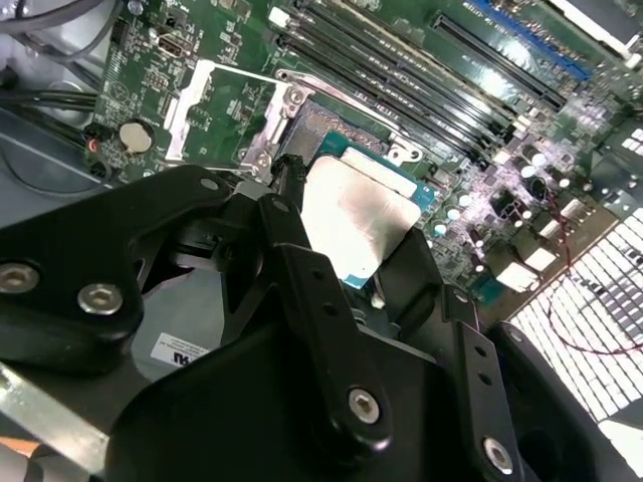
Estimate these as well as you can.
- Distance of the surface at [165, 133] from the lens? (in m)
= 0.26
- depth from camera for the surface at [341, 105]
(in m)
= 0.24
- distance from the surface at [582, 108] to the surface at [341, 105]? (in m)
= 0.14
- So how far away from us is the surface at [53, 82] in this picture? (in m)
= 0.26
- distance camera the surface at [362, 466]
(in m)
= 0.06
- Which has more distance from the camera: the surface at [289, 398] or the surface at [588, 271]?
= surface at [588, 271]
